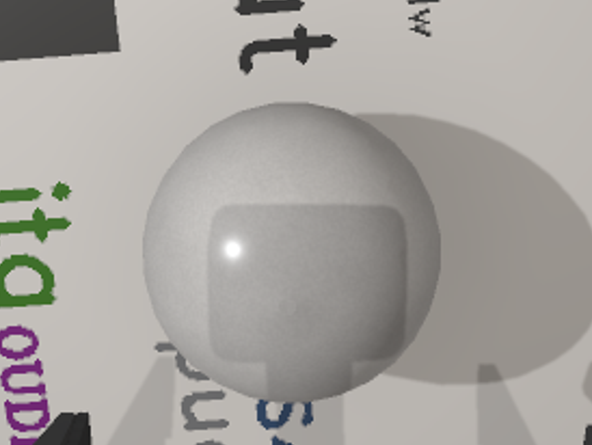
Query: Find the depth of the point at (452, 171). No need to be exact.
Result: approx. 245 mm
Query: How much distance separates the camera from the ball @ (292, 253)? No need to be exact.
Result: approx. 184 mm
Query: Do you think the point at (143, 415) or the point at (320, 394) is closer to the camera?
Result: the point at (320, 394)
Query: what is distance of the point at (31, 195) to the camera
No need to be exact.
Result: approx. 250 mm
Query: Where along the depth axis is the point at (70, 277), counting from the camera? No need to be exact.
Result: approx. 256 mm
